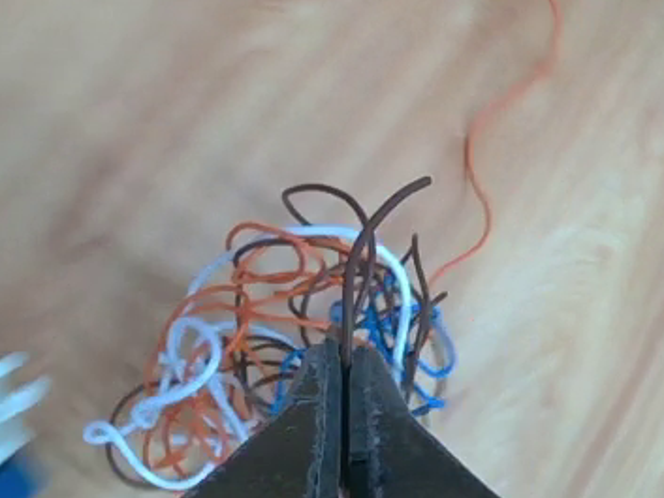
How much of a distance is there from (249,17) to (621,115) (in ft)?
0.625

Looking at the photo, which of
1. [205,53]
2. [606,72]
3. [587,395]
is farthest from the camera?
[606,72]

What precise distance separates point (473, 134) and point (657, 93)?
11.7 cm

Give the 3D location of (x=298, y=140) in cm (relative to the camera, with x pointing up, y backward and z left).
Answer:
(4.4, -32.9, 1.3)

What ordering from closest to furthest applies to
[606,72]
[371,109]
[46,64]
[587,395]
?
[46,64] < [371,109] < [587,395] < [606,72]

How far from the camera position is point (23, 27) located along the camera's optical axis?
294mm

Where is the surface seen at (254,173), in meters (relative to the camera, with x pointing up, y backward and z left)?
(0.029, -0.320, 0.030)

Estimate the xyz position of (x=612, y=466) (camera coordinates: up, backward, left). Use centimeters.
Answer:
(-10.0, -36.5, -12.8)

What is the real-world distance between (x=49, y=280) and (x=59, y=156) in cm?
4.5

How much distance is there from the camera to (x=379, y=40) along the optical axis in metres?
0.350

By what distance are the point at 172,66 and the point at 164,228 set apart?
0.063 m

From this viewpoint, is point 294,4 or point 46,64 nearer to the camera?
point 46,64

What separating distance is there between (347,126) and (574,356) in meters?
0.147

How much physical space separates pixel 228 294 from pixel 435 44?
0.147 metres

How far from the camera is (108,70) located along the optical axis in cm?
30.4

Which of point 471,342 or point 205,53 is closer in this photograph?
point 205,53

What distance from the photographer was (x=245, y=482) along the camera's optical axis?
0.085m

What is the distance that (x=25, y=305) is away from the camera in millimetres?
280

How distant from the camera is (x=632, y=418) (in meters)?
0.374

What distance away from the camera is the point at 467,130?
0.361 metres

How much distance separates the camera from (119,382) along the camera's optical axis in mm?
289

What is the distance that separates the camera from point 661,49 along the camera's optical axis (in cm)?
41.4

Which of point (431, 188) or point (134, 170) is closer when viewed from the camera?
point (134, 170)
